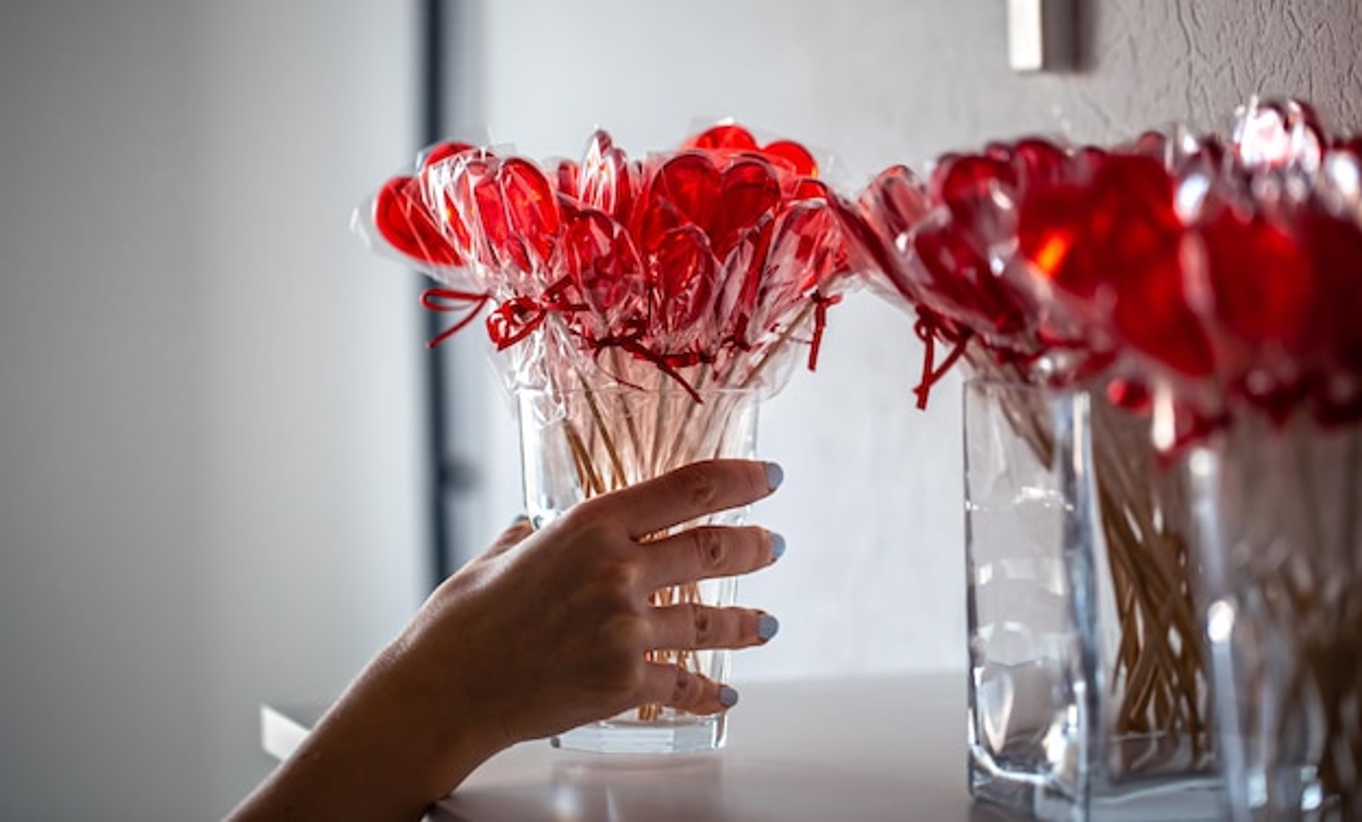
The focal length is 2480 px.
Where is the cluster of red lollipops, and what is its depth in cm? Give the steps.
Pixel: (627, 257)
Edges: (362, 231), (849, 270)
Size in pixels = √((849 - 362)² + (270 - 231)²) = 489 px
True size ≈ 18.8 cm
Distance = focal length × true size / size in pixels = 2480 × 18.8 / 489 = 95.3 cm
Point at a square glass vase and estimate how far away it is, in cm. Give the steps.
Pixel: (625, 457)
Edges: (621, 388), (669, 753)
Size in pixels = √((669 - 621)² + (753 - 388)²) = 368 px
True size ≈ 14.6 cm
Distance = focal length × true size / size in pixels = 2480 × 14.6 / 368 = 98.4 cm
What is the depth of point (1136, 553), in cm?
81.5
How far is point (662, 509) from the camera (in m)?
0.94
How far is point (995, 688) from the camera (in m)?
0.86
